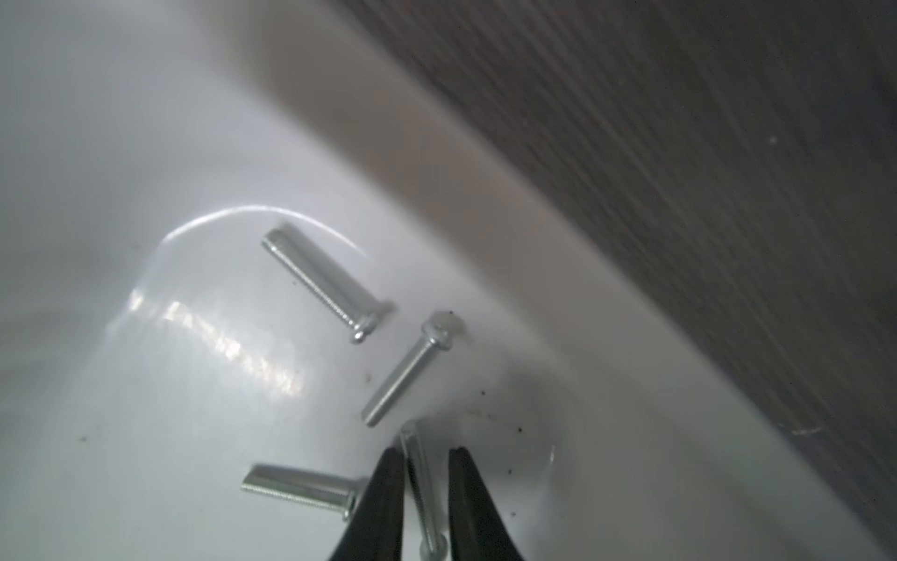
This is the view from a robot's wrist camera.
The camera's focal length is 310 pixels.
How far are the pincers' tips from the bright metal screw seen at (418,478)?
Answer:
7 millimetres.
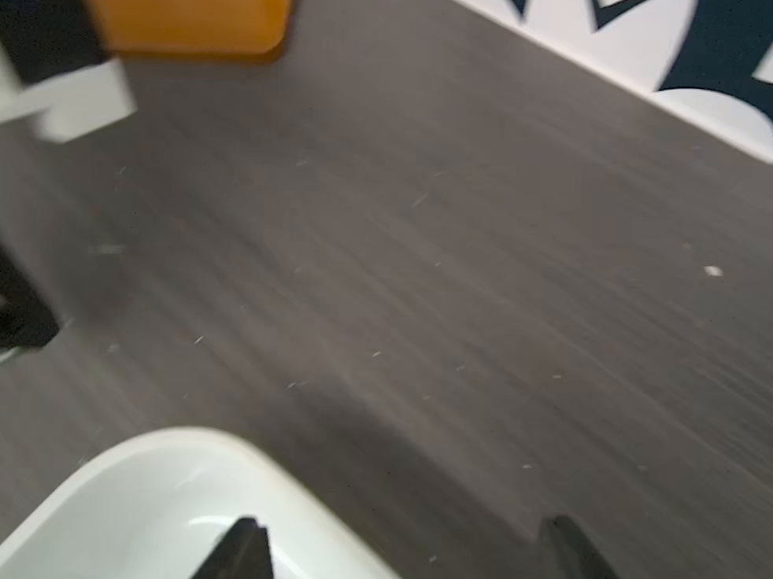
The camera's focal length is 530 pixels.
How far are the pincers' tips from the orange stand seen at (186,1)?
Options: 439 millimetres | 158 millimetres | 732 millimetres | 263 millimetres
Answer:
439 millimetres
